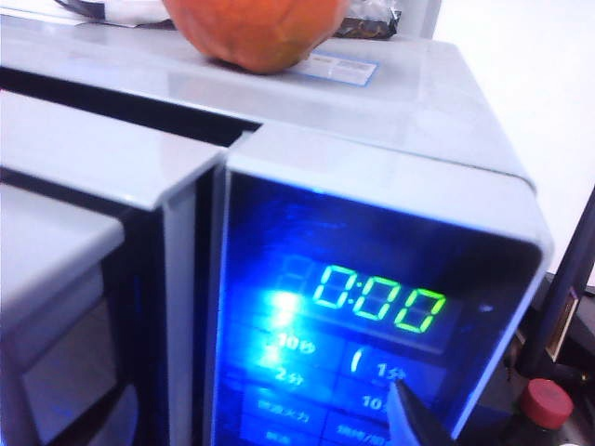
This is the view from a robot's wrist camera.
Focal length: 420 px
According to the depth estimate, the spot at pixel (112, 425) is 8.1 centimeters from the camera.
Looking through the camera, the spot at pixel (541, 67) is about 44.6 centimeters away.
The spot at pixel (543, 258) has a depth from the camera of 9.4 centimeters.
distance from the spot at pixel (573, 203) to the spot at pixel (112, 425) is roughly 55.7 centimeters
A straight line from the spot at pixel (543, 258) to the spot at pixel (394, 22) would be 25.4 centimeters long.
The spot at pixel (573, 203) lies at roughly 50.5 centimeters from the camera.
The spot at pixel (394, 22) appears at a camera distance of 30.0 centimeters.
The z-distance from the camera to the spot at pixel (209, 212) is 10.8 centimeters.
